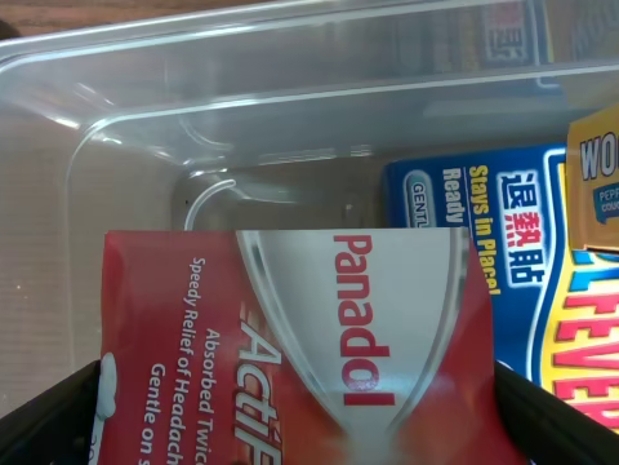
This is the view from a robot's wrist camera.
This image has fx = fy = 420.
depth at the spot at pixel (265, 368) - 7 cm
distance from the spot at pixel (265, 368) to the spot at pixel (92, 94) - 7 cm
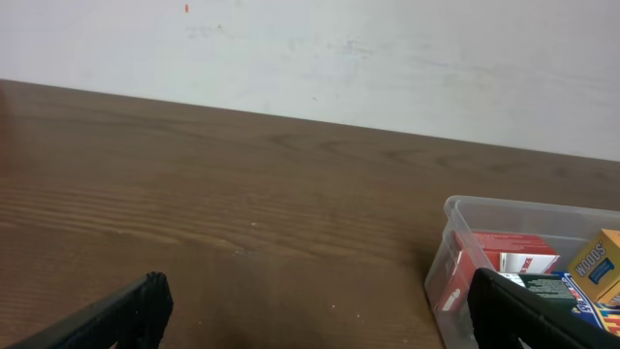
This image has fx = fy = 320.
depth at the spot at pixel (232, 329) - 25 cm
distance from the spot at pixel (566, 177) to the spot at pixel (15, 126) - 89 cm
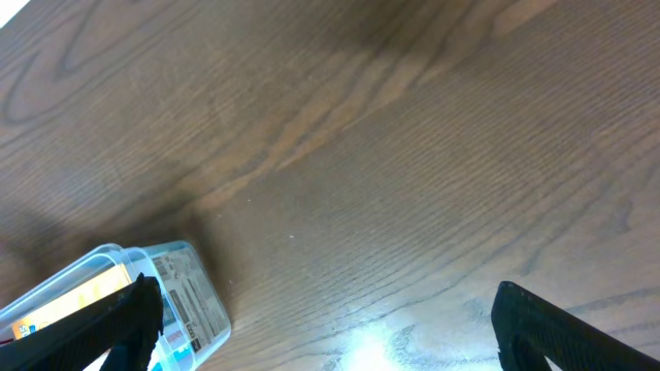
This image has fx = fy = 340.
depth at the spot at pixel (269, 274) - 33 cm
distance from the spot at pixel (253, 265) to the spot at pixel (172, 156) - 14 cm
